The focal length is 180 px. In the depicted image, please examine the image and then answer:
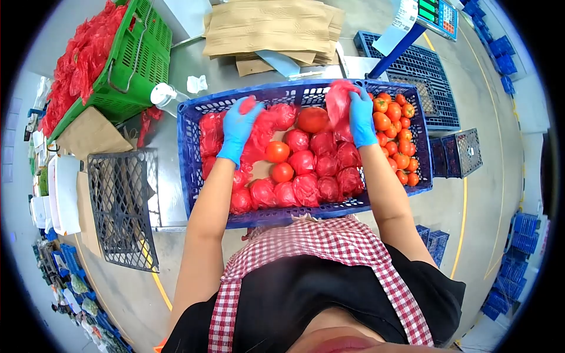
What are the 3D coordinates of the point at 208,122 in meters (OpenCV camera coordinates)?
(-0.208, -0.155, 0.495)

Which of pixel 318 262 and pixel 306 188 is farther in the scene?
pixel 306 188

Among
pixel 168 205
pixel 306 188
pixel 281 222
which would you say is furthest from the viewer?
pixel 168 205

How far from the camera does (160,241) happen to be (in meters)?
1.43

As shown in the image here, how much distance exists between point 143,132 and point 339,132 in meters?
0.74

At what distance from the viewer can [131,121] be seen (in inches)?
22.69

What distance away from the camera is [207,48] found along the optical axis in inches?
18.59

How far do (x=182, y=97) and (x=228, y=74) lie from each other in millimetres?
253

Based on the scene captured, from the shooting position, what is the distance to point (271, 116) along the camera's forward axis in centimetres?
38.3

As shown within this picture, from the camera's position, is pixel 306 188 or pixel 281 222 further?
pixel 306 188

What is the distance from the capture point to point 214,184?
34.6cm

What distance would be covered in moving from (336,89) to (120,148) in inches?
29.13

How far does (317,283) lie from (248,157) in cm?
33.3

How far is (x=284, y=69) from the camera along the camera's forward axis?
550 millimetres

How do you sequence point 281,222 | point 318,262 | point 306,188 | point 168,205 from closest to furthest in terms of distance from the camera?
1. point 318,262
2. point 281,222
3. point 306,188
4. point 168,205

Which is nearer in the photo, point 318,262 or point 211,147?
point 318,262

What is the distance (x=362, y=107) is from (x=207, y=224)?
39.6cm

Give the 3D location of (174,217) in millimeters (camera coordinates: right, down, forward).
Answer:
(-411, 168, 616)

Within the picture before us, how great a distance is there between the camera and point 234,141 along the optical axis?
372 millimetres

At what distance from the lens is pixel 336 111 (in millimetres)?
380

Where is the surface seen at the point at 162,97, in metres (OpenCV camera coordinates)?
(-0.327, -0.217, 0.396)

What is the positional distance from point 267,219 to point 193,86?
0.54m

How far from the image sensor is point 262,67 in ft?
1.81
